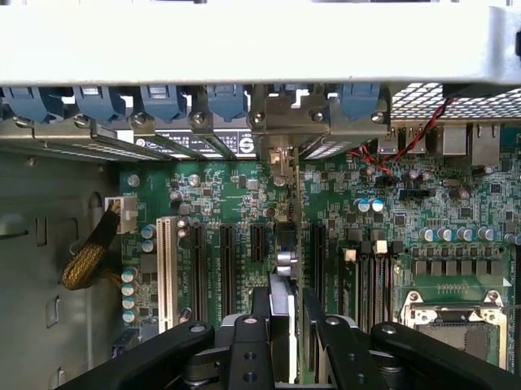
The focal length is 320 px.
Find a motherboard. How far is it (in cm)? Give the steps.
Pixel: (411, 245)
Endpoints: (122, 254), (515, 254)
Apparent span = 515 - 122 = 393 px
True span ≈ 27.4 cm
Distance from the camera = focal length × true span / apparent span = 320 × 27.4 / 393 = 22.3 cm
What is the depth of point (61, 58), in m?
0.067
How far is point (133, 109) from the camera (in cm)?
10.9
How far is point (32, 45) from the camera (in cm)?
6.6
